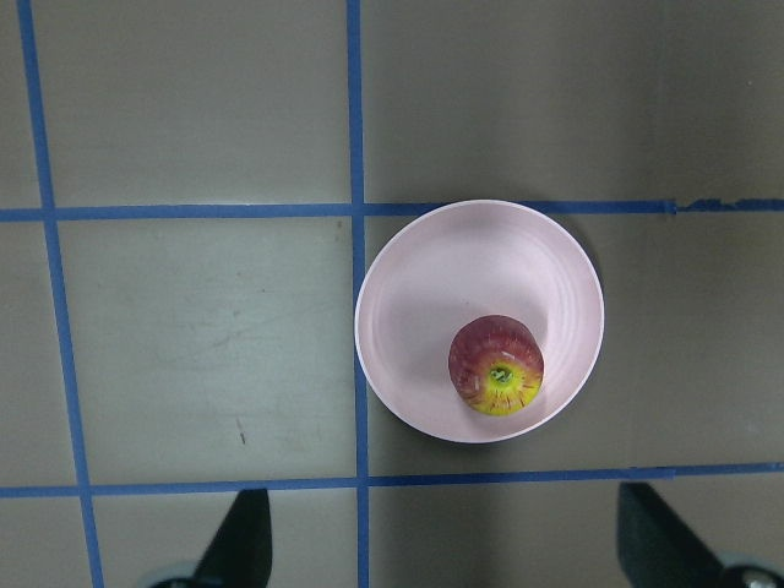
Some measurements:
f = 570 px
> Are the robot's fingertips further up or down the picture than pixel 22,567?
up
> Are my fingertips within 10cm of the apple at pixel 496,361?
no
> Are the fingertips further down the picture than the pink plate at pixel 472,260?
yes
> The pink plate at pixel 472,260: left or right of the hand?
right
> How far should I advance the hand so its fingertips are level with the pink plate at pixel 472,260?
roughly 12.2in
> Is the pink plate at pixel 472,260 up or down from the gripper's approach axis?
up
